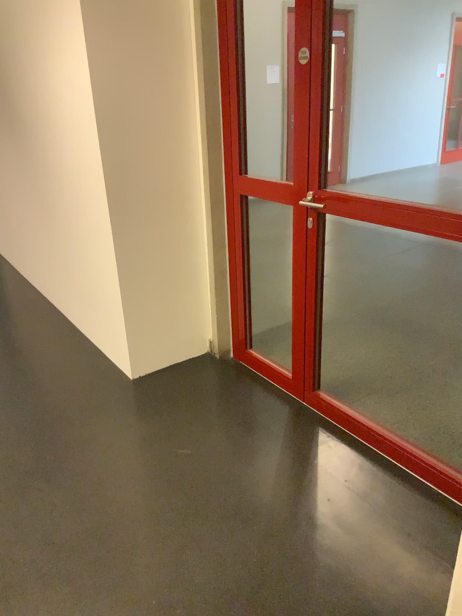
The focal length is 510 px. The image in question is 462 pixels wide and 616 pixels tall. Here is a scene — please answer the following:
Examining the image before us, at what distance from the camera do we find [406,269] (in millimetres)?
4348

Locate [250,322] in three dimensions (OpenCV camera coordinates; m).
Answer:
(0.13, 0.14, 3.41)

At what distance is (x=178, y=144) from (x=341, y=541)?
1.96m

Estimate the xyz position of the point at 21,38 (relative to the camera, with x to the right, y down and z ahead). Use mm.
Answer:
(-1214, -1532, 2984)

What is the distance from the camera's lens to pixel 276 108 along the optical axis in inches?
113

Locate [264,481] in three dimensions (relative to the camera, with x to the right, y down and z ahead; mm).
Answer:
(143, 742, 2109)

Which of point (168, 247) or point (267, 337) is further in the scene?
point (267, 337)

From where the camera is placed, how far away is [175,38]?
8.02ft

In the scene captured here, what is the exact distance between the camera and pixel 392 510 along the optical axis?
6.34 ft

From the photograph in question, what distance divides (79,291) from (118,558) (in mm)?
1834

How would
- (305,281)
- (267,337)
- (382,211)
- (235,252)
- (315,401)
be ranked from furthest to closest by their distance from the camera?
1. (267,337)
2. (235,252)
3. (315,401)
4. (305,281)
5. (382,211)

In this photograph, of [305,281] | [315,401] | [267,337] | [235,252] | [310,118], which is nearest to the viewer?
[310,118]

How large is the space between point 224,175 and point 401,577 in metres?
1.89

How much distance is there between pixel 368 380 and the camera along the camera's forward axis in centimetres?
280

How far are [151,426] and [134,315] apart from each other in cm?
62

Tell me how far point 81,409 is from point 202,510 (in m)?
0.98

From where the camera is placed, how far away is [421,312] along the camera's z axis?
358 cm

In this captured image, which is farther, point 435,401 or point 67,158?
point 67,158

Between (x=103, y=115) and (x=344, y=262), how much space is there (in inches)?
108

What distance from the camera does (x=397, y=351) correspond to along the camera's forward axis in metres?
3.10

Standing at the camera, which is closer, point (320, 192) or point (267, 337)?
point (320, 192)

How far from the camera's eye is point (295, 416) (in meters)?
2.52

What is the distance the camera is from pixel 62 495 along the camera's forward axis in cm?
207
